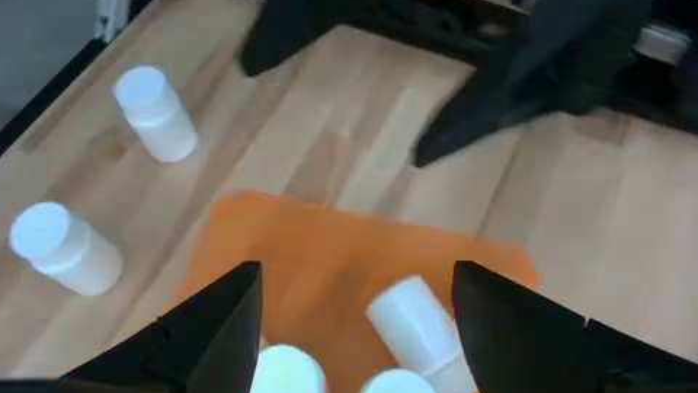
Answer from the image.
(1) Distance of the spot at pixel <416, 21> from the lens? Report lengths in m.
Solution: The depth is 0.405 m.
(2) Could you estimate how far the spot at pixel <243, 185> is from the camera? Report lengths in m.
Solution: The depth is 0.358 m.
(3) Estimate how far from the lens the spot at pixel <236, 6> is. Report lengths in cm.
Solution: 45.4 cm.
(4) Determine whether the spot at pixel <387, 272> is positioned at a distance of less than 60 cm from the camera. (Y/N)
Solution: Y.
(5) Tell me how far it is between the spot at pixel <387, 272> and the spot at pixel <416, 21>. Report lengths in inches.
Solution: ~8.6 in
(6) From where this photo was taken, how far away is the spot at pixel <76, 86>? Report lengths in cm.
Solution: The spot at pixel <76, 86> sits about 41.0 cm away.
